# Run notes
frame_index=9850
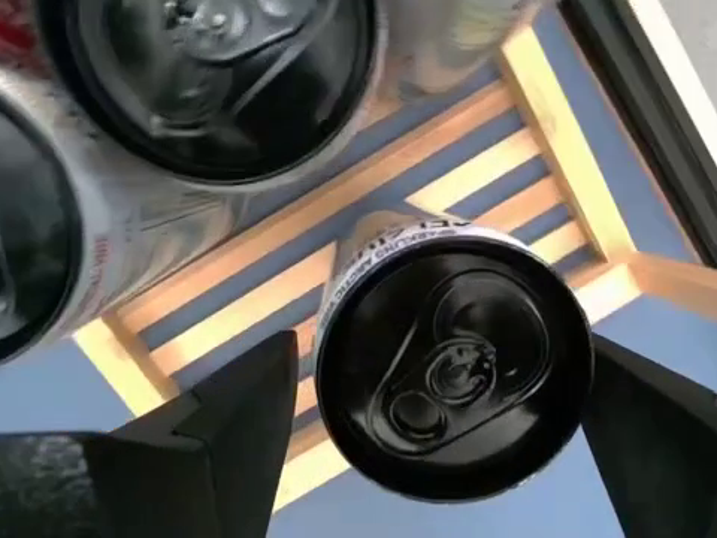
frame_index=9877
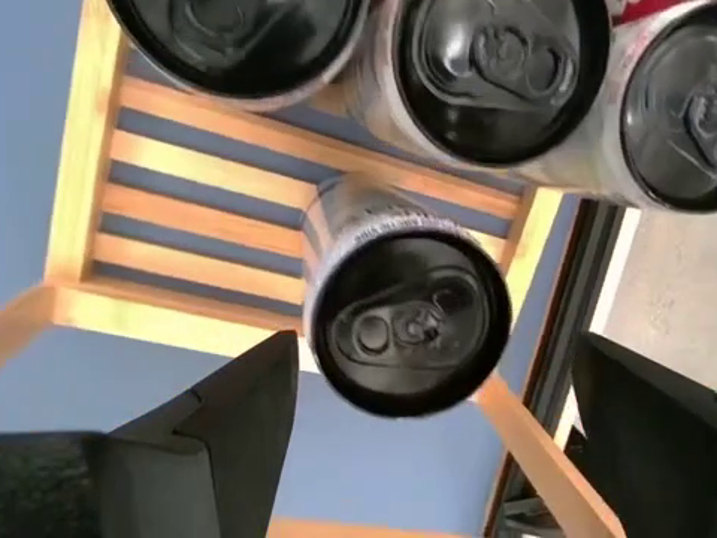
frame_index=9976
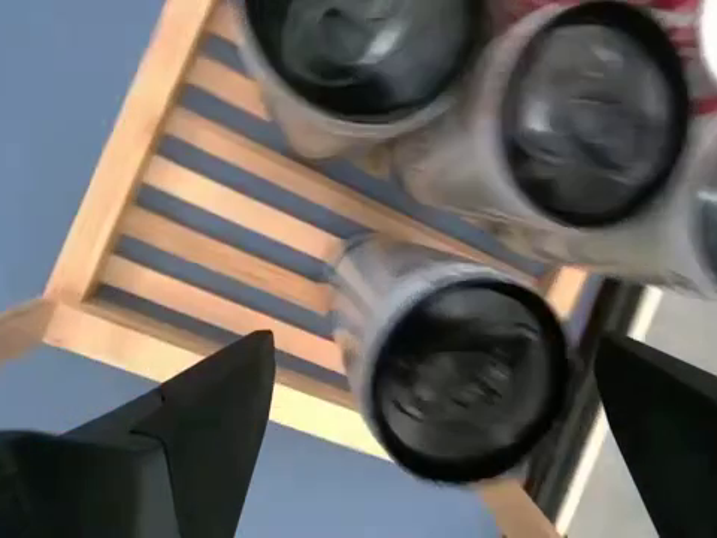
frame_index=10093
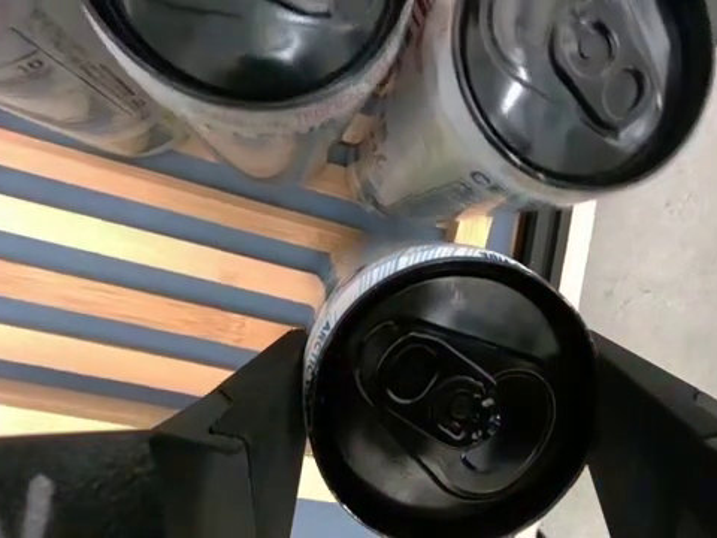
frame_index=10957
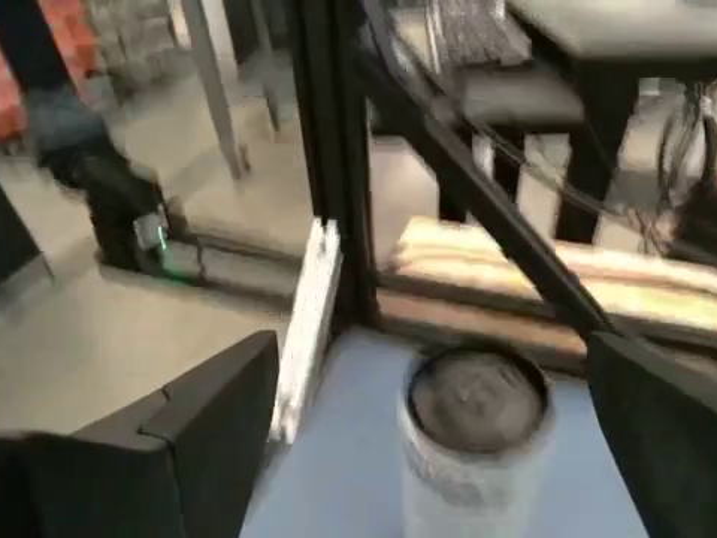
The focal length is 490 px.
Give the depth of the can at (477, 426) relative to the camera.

approx. 16.1 cm

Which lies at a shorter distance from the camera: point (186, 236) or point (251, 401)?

point (251, 401)

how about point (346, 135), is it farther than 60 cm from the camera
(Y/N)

N

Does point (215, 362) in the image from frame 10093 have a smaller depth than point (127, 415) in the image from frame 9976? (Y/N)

N

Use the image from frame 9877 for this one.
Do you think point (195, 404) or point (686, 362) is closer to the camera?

point (195, 404)

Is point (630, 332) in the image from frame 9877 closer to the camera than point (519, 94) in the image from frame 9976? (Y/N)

N

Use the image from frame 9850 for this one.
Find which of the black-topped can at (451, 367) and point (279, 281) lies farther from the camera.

point (279, 281)

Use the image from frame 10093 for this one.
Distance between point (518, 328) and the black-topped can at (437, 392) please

approx. 1.7 cm

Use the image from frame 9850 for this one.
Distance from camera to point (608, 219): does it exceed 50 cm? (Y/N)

N

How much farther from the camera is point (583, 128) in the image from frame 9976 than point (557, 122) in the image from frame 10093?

2.9 cm

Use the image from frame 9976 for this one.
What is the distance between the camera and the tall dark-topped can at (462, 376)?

approx. 11.6 cm

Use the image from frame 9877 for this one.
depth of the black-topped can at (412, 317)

approx. 11.9 cm

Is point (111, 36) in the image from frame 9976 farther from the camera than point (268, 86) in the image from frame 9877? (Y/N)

Y

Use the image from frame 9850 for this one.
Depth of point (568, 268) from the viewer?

approx. 23.6 cm

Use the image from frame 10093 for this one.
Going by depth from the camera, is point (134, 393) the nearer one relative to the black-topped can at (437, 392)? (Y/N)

N

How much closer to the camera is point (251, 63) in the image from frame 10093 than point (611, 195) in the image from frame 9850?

15.8 cm

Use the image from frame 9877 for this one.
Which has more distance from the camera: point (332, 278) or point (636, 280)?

point (636, 280)

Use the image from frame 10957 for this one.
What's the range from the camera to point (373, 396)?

approx. 35.6 cm

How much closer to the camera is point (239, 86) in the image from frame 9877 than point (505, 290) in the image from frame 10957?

28.9 cm

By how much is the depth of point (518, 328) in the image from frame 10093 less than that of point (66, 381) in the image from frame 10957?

133.9 cm

